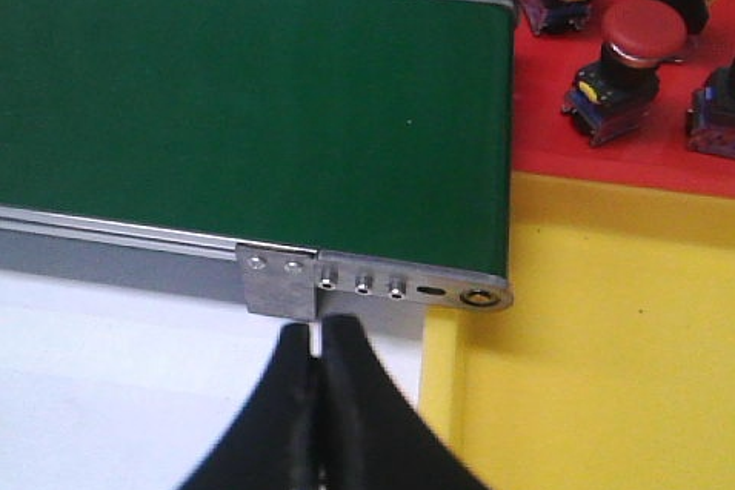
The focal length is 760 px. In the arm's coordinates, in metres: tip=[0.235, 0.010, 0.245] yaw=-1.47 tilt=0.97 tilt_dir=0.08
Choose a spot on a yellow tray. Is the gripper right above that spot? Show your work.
Yellow tray: pixel (631, 404)
Spot straight below the gripper: below the image
Error right in the image ≈ 0.137 m
Error up in the image ≈ 0.069 m
Image right, in the arm's axes = (cos(yaw), sin(yaw)) = (cos(-1.47), sin(-1.47)) = (0.101, -0.995)
Image up, in the arm's axes = (-sin(yaw), cos(yaw)) = (0.995, 0.101)
Move = error right × image right + error up × image up = 0.137 × (0.101, -0.995) + 0.069 × (0.995, 0.101) = (0.082, -0.129) m
Goal = tip + move = (0.235, 0.010) + (0.082, -0.129) = (0.317, -0.119) m
Length of the move = √(0.082² + (-0.129)²) = 0.153 m
Lined up (within 0.02 m)? 0.153 ≥ 0.02, so no
